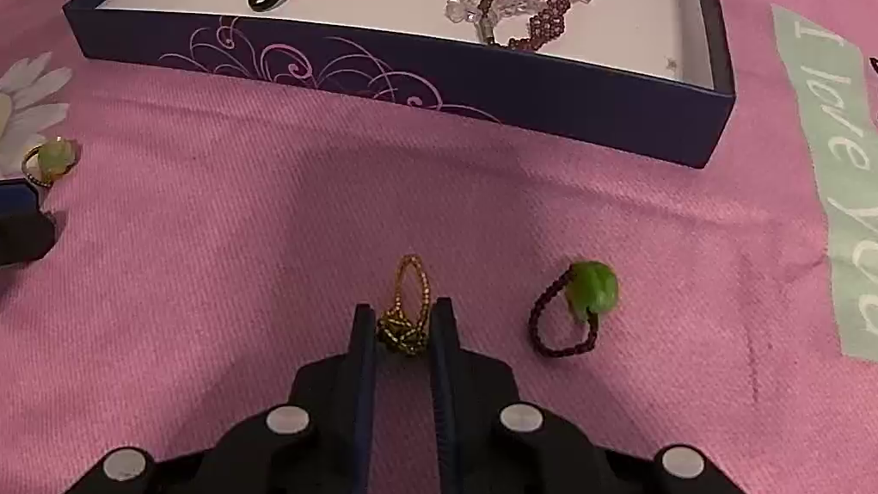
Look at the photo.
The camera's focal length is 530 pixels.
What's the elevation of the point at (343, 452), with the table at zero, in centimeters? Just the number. 4.3
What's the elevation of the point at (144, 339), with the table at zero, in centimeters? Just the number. 0.0
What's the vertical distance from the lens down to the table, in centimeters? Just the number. 12.2
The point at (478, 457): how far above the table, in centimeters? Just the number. 4.2
